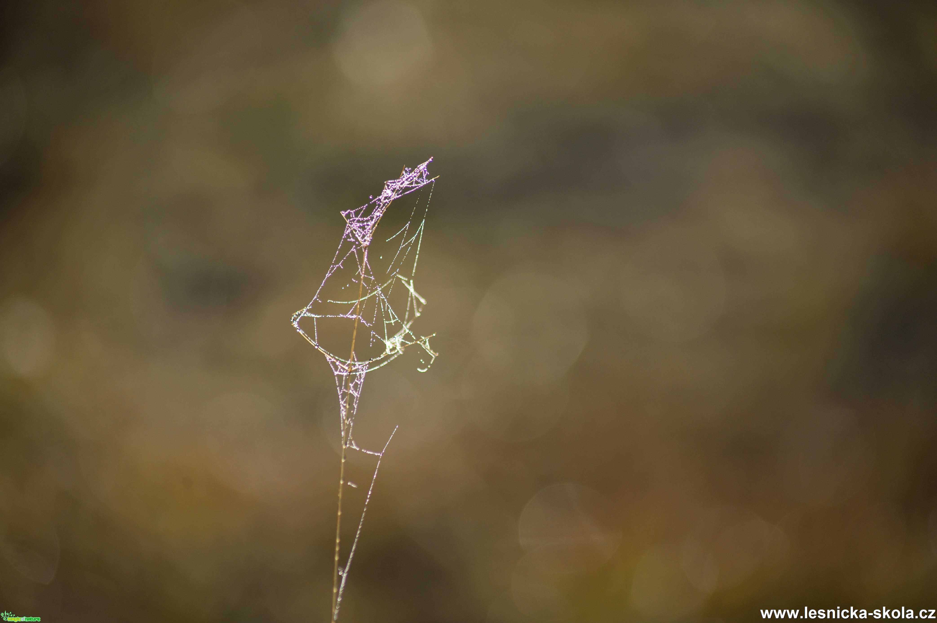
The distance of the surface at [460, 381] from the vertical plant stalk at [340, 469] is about 0.043 m.
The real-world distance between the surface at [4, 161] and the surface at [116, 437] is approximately 0.105 m.
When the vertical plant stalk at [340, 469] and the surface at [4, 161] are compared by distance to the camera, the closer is the vertical plant stalk at [340, 469].
